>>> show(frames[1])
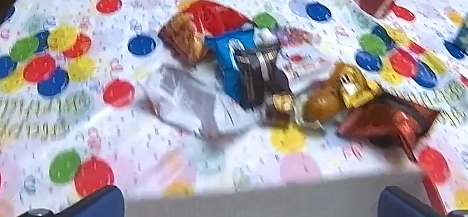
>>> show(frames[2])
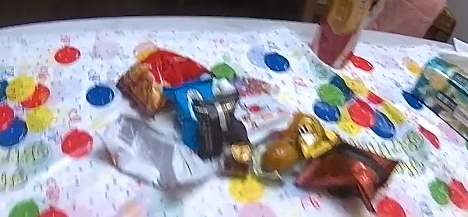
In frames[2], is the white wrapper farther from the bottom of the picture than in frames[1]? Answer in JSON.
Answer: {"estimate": "no"}
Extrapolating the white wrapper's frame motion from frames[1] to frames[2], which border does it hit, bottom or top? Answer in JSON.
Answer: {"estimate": "bottom"}
